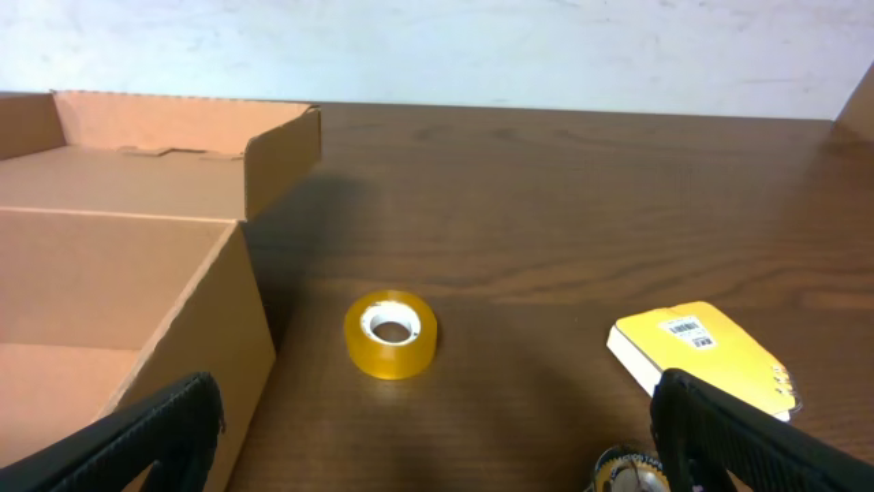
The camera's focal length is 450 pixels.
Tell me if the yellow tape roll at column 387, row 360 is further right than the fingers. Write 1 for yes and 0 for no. 0
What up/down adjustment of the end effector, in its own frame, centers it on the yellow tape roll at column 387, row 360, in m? down: 0.091 meters
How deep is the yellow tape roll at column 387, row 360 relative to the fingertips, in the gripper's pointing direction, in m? 0.127 meters
